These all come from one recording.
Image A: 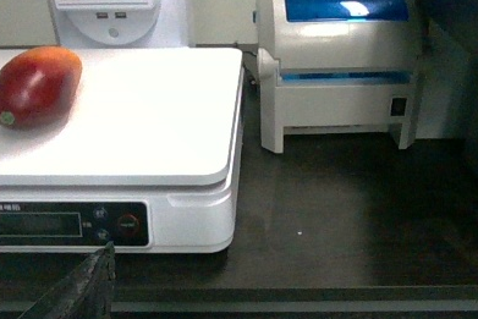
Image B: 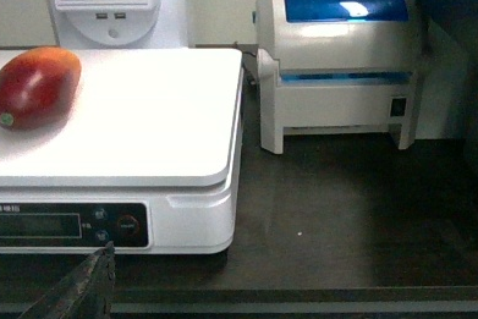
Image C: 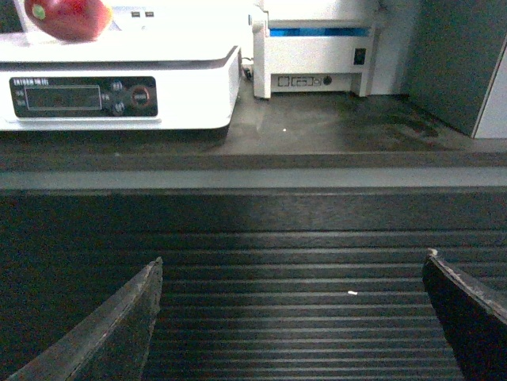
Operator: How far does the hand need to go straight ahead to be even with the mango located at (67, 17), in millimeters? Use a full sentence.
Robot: Depth-wise, along the approach, the mango located at (67, 17) lies in front of the fingers by 271 millimeters.
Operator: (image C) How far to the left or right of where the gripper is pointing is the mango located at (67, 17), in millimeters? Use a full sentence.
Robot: In the left-right direction, the mango located at (67, 17) is displaced from the claw by 195 millimeters to the left.
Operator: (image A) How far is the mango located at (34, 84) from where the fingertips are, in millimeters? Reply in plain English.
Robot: Distance from the fingertips to the mango located at (34, 84): 353 millimeters.
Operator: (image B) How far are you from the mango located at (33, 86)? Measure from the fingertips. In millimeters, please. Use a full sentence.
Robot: The distance separating the mango located at (33, 86) from the fingertips is 351 millimeters.
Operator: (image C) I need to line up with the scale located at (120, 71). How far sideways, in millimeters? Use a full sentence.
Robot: Measured left/right from the fingertips, the scale located at (120, 71) sits 133 millimeters to the left.
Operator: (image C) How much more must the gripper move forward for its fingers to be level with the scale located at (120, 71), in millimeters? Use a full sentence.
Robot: In the gripper's forward direction, the gap from the tips to the scale located at (120, 71) measures 218 millimeters.
